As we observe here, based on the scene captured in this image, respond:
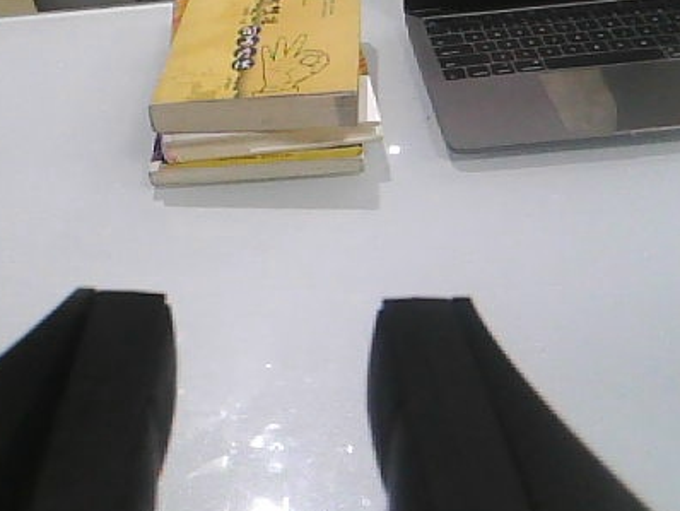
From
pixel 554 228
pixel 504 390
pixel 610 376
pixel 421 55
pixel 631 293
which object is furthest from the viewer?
pixel 421 55

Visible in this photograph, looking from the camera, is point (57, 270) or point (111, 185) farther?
point (111, 185)

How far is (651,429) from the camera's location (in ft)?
1.438

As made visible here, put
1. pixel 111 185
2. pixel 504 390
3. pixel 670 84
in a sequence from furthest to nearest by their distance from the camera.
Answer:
pixel 670 84
pixel 111 185
pixel 504 390

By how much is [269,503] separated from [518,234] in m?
0.233

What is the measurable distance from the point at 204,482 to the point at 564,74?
42.0cm

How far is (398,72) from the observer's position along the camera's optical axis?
68.7 cm

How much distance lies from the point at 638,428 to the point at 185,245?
0.283 m

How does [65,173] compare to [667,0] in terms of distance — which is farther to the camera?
[667,0]

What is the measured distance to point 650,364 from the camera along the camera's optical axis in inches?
18.35

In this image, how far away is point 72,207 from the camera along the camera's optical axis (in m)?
0.578

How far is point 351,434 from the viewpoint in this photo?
43.9 cm

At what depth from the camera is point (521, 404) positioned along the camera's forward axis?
0.094 meters

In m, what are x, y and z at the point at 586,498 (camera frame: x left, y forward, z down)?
(-0.022, 0.080, 0.021)

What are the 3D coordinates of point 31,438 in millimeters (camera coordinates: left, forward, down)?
(30, 82, 17)

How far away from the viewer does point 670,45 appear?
2.233 ft

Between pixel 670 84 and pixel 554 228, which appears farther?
pixel 670 84

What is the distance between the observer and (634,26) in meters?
0.704

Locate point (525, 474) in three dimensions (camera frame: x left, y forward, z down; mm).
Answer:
(-17, 83, 20)

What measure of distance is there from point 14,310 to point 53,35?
35.8cm

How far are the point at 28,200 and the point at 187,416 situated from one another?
231mm

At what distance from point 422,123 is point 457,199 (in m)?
0.089

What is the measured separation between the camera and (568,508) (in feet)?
0.257
